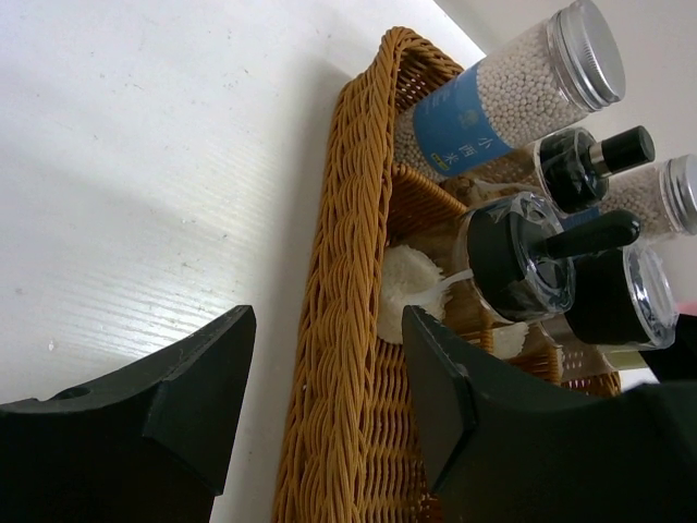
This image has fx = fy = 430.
- the wicker tray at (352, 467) from gripper fingertips (millimeters): 69
